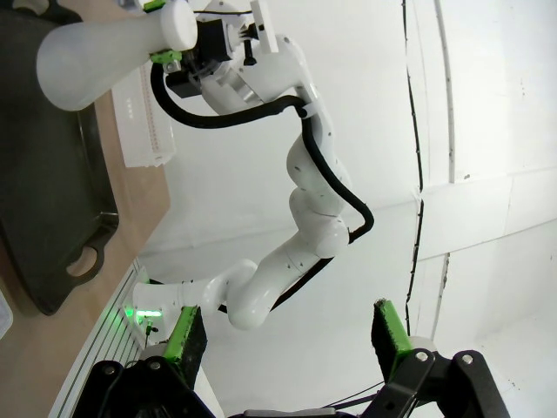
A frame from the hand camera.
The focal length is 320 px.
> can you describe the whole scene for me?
the view is turned sideways, with a brown table along the left side holding a black tray with a handle and a clear plastic container. a white robot arm with a black cable running along it reaches over and grips a whitish flask-shaped object. white walls or panels fill the background, and two black gripper fingers with green tips stick up from the bottom edge.
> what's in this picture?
a white robot arm holds a whitish flask-like container near a black tray on a brown table, with green-tipped gripper fingers in the foreground.
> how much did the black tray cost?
can't tell from a photo
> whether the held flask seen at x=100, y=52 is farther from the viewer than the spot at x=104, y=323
no
